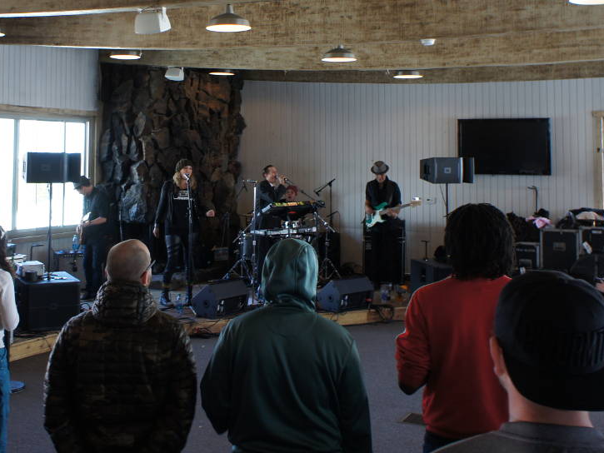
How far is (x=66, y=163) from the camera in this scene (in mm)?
7651

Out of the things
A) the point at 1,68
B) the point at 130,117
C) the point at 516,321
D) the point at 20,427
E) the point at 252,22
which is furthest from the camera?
the point at 130,117

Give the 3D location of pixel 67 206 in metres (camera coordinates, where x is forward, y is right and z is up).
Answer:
(9.91, -3.27, 0.28)

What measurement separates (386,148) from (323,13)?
455 cm

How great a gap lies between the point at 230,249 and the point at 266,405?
9.11m

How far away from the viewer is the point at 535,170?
33.8ft

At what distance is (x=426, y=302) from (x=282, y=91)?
983 cm

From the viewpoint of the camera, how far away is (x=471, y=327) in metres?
2.23

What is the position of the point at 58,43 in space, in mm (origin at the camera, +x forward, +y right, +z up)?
(7726, -2637, 1983)

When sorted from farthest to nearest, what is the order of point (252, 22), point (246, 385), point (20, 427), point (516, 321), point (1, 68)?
point (1, 68)
point (252, 22)
point (20, 427)
point (246, 385)
point (516, 321)

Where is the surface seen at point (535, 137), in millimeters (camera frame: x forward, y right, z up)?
(10305, 3421, 1301)

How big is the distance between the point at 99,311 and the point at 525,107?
9291 millimetres

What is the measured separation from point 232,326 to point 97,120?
28.2 ft

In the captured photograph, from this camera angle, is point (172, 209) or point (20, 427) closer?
point (20, 427)

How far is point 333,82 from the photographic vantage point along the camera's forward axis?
37.6ft

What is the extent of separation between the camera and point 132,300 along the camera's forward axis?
2339mm

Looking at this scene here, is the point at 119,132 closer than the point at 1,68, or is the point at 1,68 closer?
the point at 1,68

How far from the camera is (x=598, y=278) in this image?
24.9ft

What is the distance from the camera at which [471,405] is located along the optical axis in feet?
7.34

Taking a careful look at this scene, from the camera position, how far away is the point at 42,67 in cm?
918

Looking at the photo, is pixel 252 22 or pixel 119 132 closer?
pixel 252 22

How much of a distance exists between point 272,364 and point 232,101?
987 cm

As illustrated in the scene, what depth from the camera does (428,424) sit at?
7.68 ft
